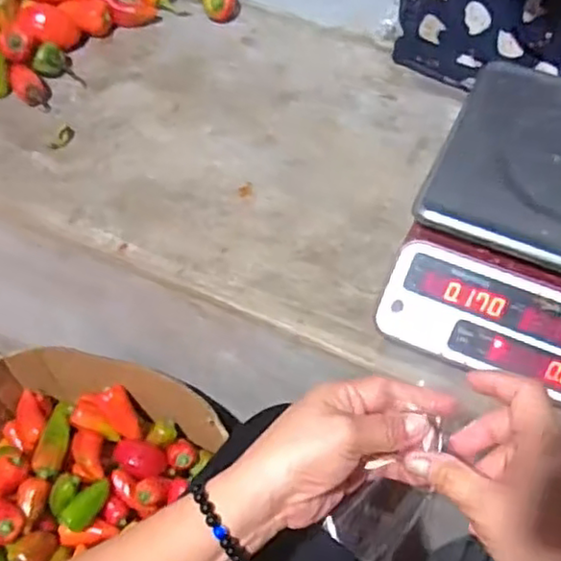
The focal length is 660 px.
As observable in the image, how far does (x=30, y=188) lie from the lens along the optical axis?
29.95 inches

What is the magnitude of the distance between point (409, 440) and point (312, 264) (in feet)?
1.054

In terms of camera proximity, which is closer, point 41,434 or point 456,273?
point 456,273

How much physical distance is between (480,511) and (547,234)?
1.061ft

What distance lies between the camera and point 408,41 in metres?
0.826

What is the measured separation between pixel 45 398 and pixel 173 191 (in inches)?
14.26

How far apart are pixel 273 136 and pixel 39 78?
29.1 cm

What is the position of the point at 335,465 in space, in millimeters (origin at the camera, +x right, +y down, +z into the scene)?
(30, 105, 360)

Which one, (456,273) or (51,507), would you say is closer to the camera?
(456,273)

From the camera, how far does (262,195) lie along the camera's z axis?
73.4cm

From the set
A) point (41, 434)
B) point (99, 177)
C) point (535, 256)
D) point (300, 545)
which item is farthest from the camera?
point (41, 434)

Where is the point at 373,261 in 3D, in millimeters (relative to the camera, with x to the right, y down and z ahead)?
(94, -15, 687)

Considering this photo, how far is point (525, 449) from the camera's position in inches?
12.95

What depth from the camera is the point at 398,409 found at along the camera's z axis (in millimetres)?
394

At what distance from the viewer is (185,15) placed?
0.910 metres

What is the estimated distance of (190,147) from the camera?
0.771m

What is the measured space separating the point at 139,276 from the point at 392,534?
1.340 ft

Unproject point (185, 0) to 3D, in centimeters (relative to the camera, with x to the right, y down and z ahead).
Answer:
(-13.1, -37.3, 93.7)

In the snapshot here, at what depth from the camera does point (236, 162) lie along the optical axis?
761 mm

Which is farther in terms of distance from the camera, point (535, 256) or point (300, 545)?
point (535, 256)

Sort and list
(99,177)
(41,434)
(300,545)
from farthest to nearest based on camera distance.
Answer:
(41,434)
(99,177)
(300,545)

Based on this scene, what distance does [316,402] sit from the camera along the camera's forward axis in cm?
38.4

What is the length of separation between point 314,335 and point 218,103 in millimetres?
345
